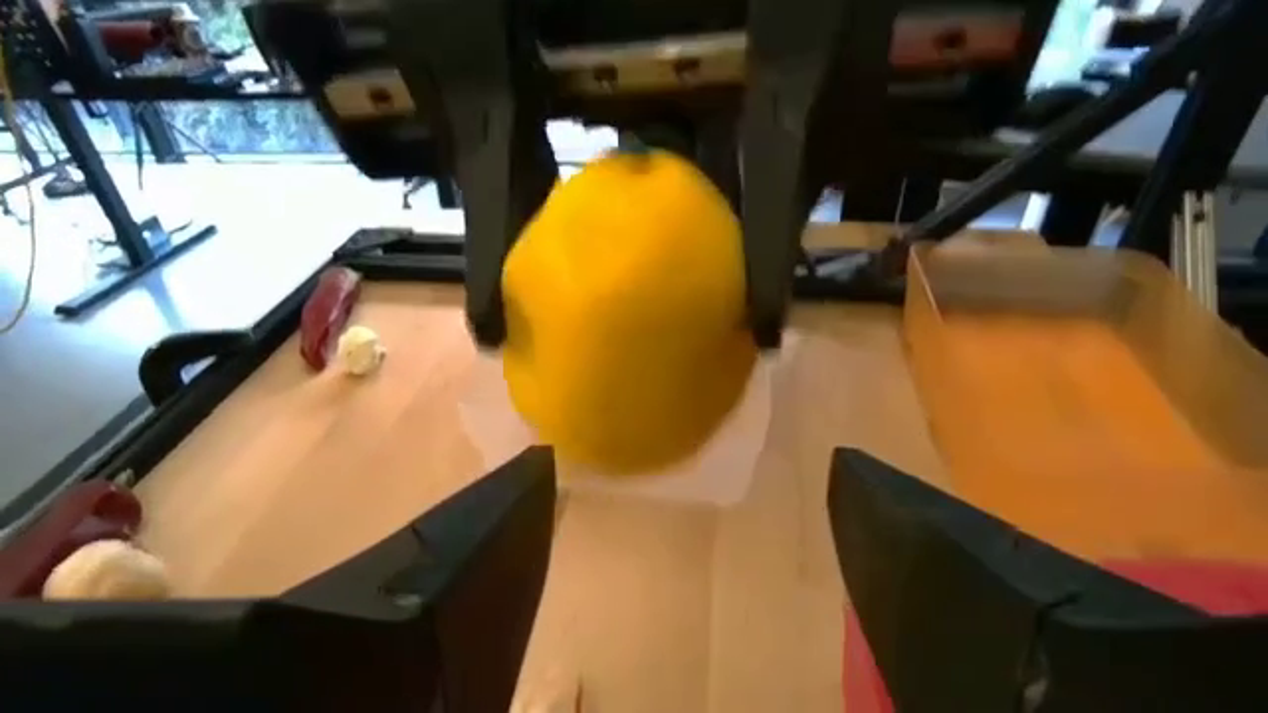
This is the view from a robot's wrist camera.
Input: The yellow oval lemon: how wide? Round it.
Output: Close to 4 centimeters.
